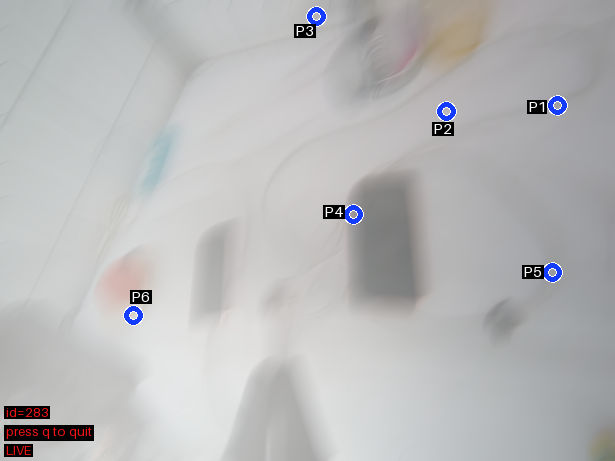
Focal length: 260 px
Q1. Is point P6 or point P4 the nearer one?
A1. Point P4

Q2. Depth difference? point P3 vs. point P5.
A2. 10.3 inches

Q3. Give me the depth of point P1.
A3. 12.1 inches

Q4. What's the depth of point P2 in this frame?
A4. 14.2 inches

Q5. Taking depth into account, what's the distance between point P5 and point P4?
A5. 7.4 inches

